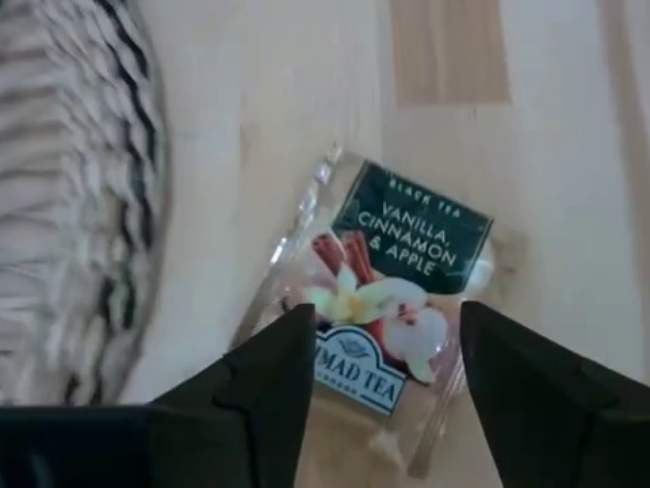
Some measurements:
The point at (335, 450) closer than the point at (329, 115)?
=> yes
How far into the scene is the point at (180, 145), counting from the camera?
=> 145 mm
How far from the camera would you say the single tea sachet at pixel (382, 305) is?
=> 127 mm
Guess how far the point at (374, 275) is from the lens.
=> 129 mm
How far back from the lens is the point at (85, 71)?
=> 149 mm
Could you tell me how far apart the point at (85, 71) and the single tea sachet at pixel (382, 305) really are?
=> 124 mm
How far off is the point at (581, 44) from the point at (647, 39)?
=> 24 mm
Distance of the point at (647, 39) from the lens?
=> 146 mm
